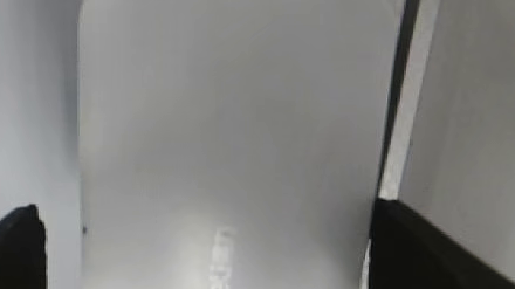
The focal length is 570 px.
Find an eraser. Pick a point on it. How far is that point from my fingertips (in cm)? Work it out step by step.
Where the fingertips would meet: pixel (204, 244), depth ≈ 12.1 cm
Eraser: pixel (232, 156), depth ≈ 11.6 cm
Forward = object depth - fingertip depth = 11.6 - 12.1 = -0.5 cm
Right of the fingertips ≈ 0.6 cm
Down from the fingertips ≈ -1.9 cm
Distance = √(forward² + right² + down²) = √((-0.5)² + 0.6² + (-1.9)²) = 2.1 cm
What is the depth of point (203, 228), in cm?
12.1
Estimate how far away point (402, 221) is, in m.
0.107
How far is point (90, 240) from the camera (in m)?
0.125
